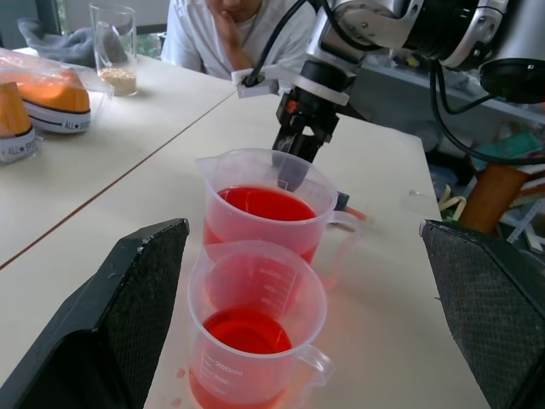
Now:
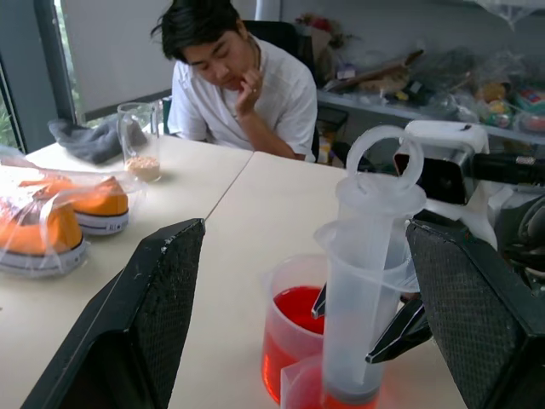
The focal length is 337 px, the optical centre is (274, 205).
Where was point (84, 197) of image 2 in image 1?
[35, 82]
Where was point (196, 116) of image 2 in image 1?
[190, 49]
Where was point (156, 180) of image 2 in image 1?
[130, 94]
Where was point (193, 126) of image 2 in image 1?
[187, 60]
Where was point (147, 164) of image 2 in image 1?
[122, 75]
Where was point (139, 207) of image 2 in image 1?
[104, 113]
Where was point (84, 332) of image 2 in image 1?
on the gripper
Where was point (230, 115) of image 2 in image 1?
[226, 52]
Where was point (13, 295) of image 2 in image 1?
out of view
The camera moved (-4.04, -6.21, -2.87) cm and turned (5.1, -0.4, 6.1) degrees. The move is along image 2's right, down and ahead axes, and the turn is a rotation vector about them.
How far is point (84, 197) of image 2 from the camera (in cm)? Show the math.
Match in image 1: (35, 82)
Lens distortion: small
Without the rotation = (35, 82) rotated by (-5.1, 0.4, -6.1) degrees = (34, 140)
Disparity in y = 140 − 197 = -57 px
Pixels from centre = 140 − 205 = -65 px
Depth = (focal length × move down − pixels from centre × move ahead) / disparity = (337 × (-6.21) − (-65) × (-2.87)) / (-57) = (-2092.77 − 186.55) / (-57) = -2279.32 / (-57) = 40.0 cm
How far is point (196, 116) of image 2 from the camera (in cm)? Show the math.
Match in image 1: (190, 49)
Lens distortion: small
Without the rotation = (190, 49) rotated by (-5.1, 0.4, -6.1) degrees = (181, 93)
Disparity in y = 93 − 116 = -23 px
Pixels from centre = 93 − 205 = -112 px
Depth = (focal length × move down − pixels from centre × move ahead) / disparity = (337 × (-6.21) − (-112) × (-2.87)) / (-23) = (-2092.77 − 321.44) / (-23) = -2414.21 / (-23) = 105.0 cm
